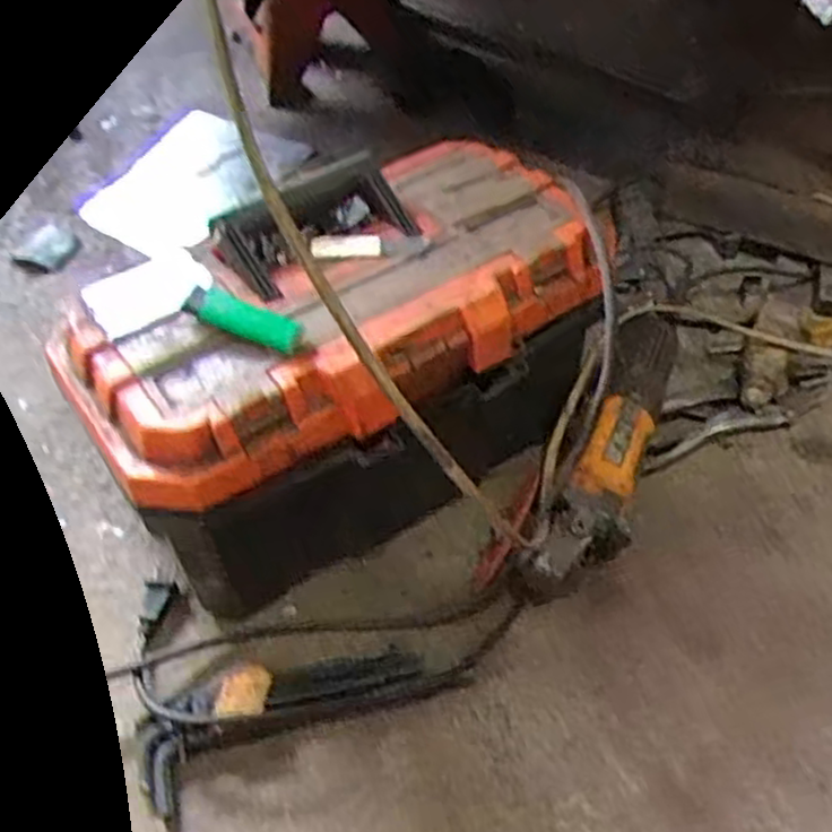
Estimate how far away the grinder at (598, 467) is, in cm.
69.1
